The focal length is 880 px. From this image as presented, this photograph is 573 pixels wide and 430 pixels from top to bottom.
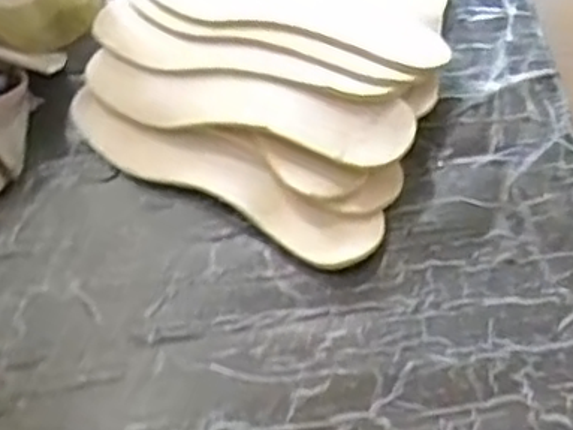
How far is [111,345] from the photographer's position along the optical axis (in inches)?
23.78

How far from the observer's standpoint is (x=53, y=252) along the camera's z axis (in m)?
0.648

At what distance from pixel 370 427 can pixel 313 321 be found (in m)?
0.080

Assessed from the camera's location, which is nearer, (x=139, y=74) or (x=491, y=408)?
(x=491, y=408)

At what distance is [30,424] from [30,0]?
334 millimetres

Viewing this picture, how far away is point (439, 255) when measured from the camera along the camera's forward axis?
0.599 metres

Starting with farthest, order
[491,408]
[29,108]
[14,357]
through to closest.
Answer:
1. [29,108]
2. [14,357]
3. [491,408]

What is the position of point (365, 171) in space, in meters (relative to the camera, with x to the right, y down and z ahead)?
(0.055, -0.030, 0.613)

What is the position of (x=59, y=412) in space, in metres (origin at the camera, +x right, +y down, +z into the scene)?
(-0.148, 0.128, 0.588)

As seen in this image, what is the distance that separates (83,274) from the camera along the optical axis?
63.6 centimetres

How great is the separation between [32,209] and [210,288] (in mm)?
161

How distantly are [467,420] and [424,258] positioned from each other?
11.3cm

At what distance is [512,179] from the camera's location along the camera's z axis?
612 millimetres

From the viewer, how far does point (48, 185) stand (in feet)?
2.237

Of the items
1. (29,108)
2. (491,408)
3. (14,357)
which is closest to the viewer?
(491,408)

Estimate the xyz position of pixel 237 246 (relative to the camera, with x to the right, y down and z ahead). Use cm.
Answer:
(-3.5, 2.2, 62.9)

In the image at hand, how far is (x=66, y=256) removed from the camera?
64.4 cm

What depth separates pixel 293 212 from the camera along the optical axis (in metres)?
0.619

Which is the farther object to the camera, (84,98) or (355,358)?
(84,98)

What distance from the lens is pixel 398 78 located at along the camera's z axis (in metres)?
0.623

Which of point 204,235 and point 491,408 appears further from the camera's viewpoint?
point 204,235

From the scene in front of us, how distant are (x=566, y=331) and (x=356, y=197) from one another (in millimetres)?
162

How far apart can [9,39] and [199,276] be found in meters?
0.287
